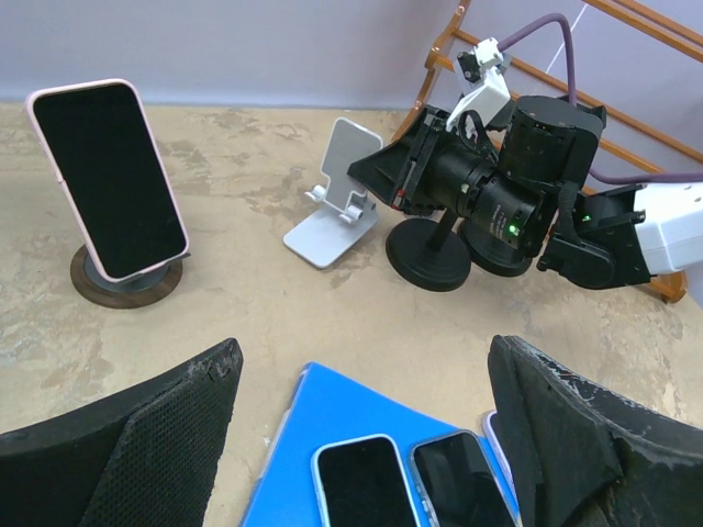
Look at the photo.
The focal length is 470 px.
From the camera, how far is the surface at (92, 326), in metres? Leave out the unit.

0.429

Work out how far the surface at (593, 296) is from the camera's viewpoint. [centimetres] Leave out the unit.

63.7

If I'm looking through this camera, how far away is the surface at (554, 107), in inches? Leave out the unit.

13.6

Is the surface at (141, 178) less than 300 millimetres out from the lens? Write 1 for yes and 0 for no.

0

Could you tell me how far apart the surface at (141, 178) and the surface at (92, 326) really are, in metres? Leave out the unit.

0.138

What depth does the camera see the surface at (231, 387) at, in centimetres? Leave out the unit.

14.3

